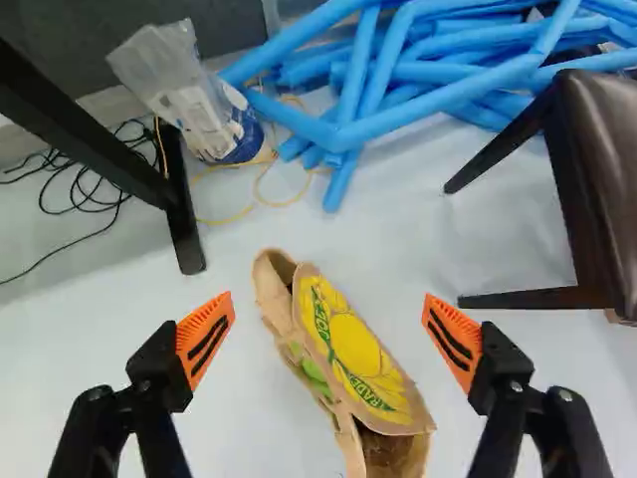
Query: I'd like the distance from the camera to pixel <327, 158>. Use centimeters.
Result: 66.4 centimeters
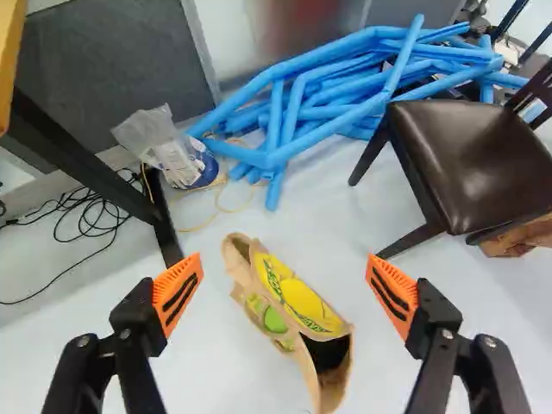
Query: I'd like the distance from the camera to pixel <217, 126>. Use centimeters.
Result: 106.6 centimeters
